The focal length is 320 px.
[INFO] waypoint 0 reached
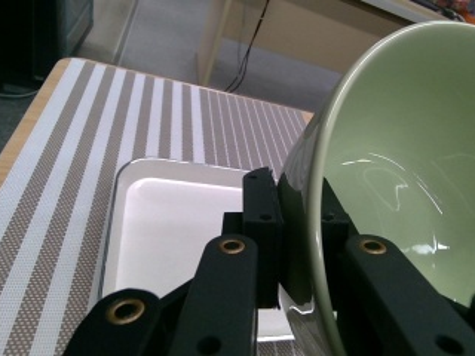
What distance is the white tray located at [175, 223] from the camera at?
25.8 cm.
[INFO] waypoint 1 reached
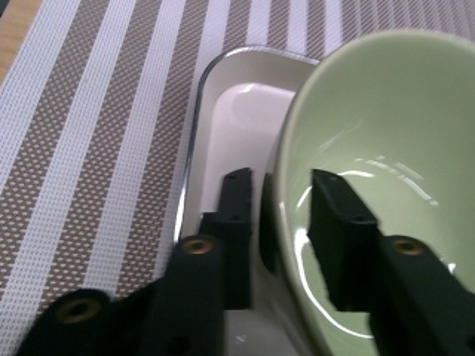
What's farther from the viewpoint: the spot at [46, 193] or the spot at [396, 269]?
The spot at [46, 193].
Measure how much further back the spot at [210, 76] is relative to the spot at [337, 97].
2.5 cm.
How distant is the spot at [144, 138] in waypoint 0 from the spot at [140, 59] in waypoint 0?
162.2 cm.
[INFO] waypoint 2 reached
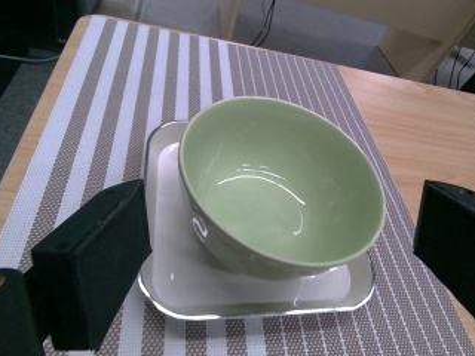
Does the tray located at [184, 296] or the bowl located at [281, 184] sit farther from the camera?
The bowl.
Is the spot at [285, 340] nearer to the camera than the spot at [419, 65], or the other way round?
The spot at [285, 340].
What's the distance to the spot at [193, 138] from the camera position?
18.8 cm.
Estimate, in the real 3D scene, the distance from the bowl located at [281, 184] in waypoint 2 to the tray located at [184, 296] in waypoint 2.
10.6 cm.
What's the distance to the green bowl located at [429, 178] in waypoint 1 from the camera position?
13.7 cm.
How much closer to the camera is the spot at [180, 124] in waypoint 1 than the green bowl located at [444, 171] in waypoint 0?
2.3 cm.
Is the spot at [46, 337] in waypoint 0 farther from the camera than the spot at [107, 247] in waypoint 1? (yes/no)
Yes.
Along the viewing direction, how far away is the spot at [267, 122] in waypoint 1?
15.3 cm.
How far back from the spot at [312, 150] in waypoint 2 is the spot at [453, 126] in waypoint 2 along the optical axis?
17.5 cm.
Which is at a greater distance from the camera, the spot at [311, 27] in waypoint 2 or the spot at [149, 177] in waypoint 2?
The spot at [311, 27] in waypoint 2.
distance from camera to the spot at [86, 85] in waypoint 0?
35.0 cm.
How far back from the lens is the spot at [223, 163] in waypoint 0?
32.7 cm.
